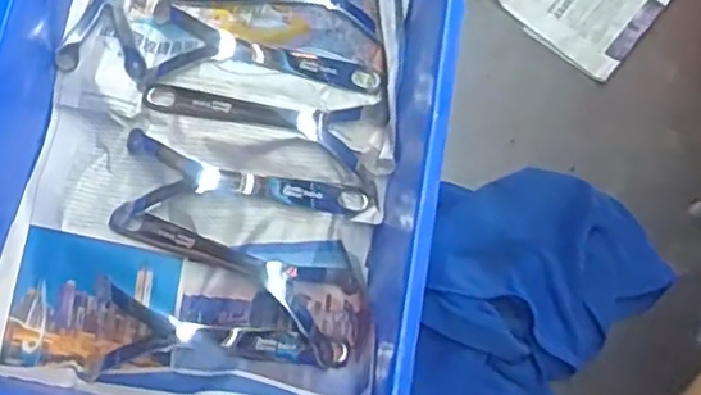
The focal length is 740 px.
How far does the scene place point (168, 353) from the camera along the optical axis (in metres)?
0.616

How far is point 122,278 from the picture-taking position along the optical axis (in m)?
0.622

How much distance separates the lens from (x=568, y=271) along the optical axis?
746mm

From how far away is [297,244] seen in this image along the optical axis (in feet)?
2.126

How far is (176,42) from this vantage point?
25.98 inches

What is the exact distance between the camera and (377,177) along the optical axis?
0.665 metres

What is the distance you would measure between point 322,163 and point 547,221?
22.9 centimetres

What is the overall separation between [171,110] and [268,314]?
0.647 feet

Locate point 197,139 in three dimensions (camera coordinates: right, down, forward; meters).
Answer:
(-0.133, -0.050, 0.634)

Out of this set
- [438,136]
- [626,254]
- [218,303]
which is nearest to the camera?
[438,136]

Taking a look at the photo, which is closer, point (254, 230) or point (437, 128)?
point (437, 128)

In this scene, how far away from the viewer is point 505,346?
28.60 inches

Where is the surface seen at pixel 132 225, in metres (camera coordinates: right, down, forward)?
(-0.191, 0.025, 0.633)

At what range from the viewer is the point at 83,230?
625 millimetres

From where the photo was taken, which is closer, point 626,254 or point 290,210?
point 290,210

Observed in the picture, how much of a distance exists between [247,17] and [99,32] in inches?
5.47

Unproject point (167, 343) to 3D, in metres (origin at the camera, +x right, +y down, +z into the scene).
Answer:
(-0.154, 0.122, 0.616)

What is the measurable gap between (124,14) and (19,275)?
0.253 metres

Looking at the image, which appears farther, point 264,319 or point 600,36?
point 600,36

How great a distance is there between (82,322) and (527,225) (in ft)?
1.375

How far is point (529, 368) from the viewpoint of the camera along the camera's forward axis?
73.6cm

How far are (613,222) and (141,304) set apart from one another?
17.44 inches

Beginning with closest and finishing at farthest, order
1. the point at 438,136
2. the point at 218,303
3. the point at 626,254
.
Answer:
the point at 438,136
the point at 218,303
the point at 626,254
